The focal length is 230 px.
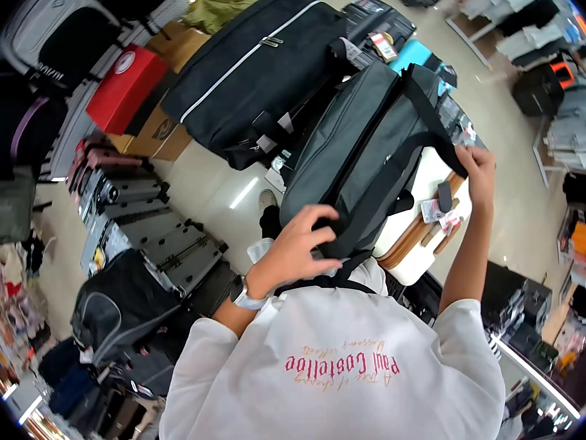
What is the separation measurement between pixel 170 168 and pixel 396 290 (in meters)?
1.462

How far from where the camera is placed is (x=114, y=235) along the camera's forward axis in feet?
2.274

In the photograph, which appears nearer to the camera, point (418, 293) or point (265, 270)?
point (265, 270)

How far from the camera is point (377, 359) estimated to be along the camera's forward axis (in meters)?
0.211

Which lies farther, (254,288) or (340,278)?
(340,278)

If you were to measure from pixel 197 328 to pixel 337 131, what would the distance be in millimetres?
440

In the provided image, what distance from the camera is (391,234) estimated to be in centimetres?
66.7

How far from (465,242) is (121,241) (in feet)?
3.481

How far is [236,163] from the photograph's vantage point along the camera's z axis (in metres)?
0.614

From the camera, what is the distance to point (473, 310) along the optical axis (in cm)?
26.4

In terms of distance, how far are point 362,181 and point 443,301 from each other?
0.291 meters

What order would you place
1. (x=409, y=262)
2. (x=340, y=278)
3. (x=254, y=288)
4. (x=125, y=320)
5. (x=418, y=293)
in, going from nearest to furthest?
(x=254, y=288), (x=340, y=278), (x=125, y=320), (x=409, y=262), (x=418, y=293)

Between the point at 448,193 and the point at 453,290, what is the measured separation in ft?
1.315

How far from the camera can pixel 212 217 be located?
4.430 ft

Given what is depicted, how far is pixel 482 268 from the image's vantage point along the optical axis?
0.293m

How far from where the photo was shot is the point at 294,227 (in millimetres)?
342

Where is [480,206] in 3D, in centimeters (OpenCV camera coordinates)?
(31.0, -2.1, 27.8)

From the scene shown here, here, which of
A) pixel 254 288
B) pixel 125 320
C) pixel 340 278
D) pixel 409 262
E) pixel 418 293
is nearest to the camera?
pixel 254 288

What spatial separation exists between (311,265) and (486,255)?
12.51 inches

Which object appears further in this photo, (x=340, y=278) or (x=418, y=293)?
(x=418, y=293)

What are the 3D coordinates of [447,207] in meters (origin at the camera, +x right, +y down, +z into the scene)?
(0.497, -0.038, 0.604)

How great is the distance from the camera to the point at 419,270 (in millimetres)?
651

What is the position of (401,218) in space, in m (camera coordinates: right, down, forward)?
(0.343, -0.003, 0.656)
